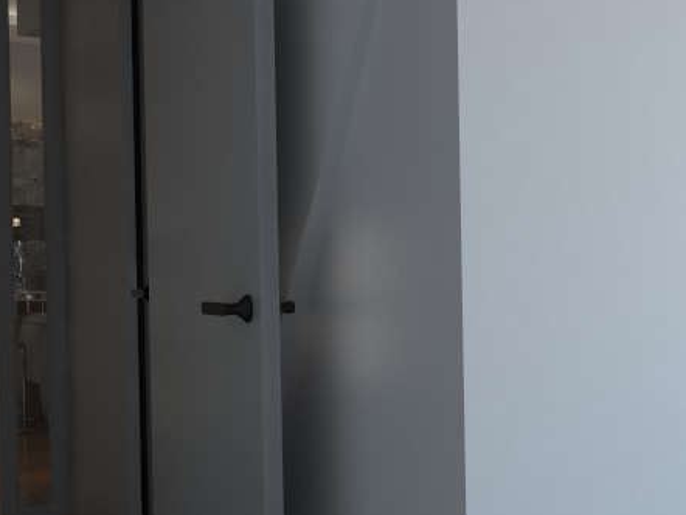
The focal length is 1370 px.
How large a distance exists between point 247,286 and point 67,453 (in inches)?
124

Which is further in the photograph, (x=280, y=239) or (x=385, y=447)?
(x=280, y=239)

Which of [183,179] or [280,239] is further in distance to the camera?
[183,179]

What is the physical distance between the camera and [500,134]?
2.43 m

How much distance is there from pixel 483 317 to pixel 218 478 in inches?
40.3

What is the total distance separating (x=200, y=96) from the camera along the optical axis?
3270 mm

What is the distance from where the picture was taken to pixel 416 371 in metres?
2.59

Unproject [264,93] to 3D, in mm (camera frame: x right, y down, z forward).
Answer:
(-157, -338, 2894)

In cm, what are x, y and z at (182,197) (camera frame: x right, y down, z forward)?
(-38, -14, 344)

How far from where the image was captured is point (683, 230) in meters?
2.58

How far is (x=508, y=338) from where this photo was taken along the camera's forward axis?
7.98ft

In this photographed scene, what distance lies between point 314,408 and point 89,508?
267 centimetres

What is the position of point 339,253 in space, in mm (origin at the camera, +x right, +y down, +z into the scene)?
(-6, -8, 2963)

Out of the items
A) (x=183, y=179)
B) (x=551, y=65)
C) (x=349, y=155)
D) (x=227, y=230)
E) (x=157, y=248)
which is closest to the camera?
(x=551, y=65)

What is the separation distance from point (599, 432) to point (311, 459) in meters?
0.86

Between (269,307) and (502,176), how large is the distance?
26.8 inches

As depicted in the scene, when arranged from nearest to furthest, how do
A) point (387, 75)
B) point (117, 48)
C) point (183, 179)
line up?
1. point (387, 75)
2. point (183, 179)
3. point (117, 48)

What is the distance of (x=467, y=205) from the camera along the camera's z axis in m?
2.40

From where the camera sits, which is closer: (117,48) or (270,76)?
(270,76)

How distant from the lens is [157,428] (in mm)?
3707

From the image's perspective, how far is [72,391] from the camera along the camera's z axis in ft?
19.1

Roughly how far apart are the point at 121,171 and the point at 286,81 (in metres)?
1.89

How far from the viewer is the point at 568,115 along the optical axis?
8.15ft
